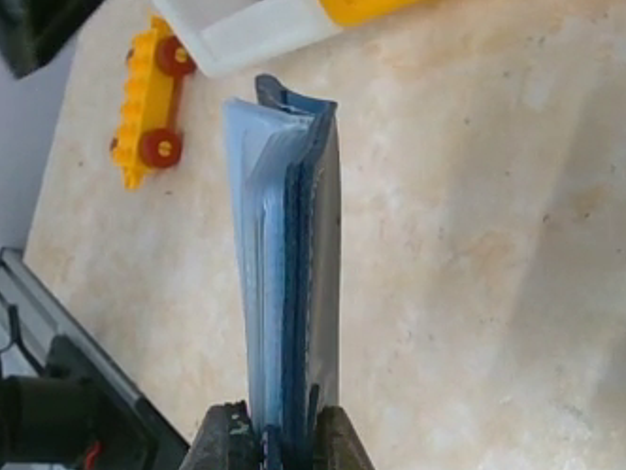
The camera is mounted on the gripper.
Camera distance of the point at (280,429) (cm)? Return JSON. -> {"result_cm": 11.7}
Give me the range from the camera to the point at (602,119). (Unit: cm) Return JSON. -> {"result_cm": 30.7}
Depth comparison between the point at (238,431) and the point at (496,34): which is farther? Return JSON. -> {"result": "point at (496,34)"}
farther from camera: the point at (193,301) or the point at (127,257)? Return JSON. -> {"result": "point at (127,257)"}
